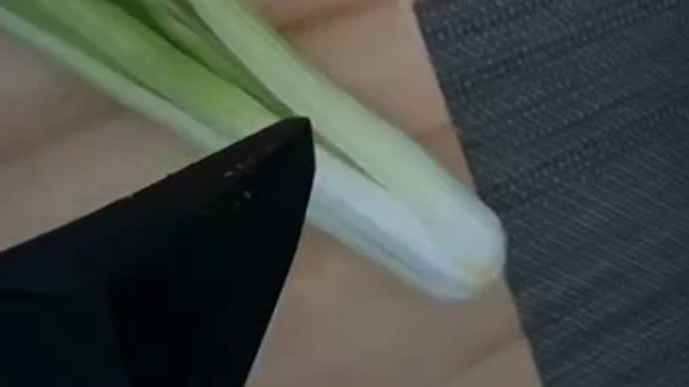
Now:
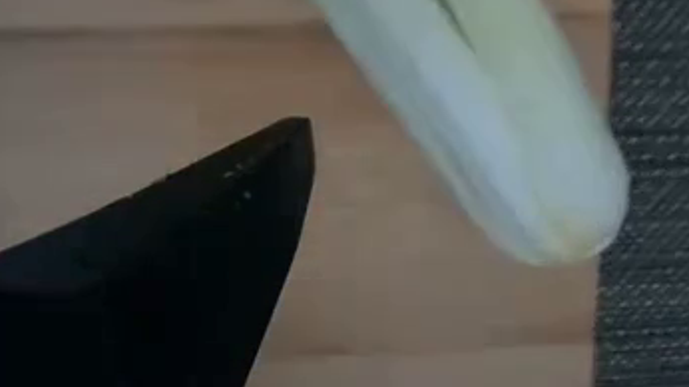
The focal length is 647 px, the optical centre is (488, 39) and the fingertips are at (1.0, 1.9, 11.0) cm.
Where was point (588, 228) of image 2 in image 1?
[488, 262]
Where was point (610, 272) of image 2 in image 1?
[516, 283]
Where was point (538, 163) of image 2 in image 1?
[441, 235]
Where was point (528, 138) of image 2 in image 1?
[429, 222]
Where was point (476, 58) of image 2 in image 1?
[379, 184]
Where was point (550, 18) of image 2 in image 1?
[413, 142]
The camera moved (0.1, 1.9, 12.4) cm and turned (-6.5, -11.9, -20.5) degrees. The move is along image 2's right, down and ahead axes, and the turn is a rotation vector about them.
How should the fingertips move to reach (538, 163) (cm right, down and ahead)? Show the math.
In image 1: (441, 235)
Lens distortion: small
Without the rotation = (441, 235) rotated by (6.5, 11.9, 20.5) degrees = (521, 154)
Shift in x = 521 − 538 = -17 px
Pixels from centre = 521 − 488 = 33 px
Depth = (focal length × move right − pixels from centre × move ahead) / shift = (647 × 0.1 − 33 × 12.4) / (-17) = (64.7 − 409.2) / (-17) = -344.5 / (-17) = 20.3 cm
Right of the camera = (x − centre x) × depth / focal length = (538 − 488) × 20.3 / 647 = 1.6 cm
Down from the camera = (y − centre y) × depth / focal length = (163 − 39) × 20.3 / 647 = 3.9 cm
Offset = (right, down, depth) − fingertips = (1.6, 3.9, 20.3) − (1.0, 1.9, 11.0) = (0.6, 2.0, 9.3) cm
Would the fingertips close on that exact spot? no
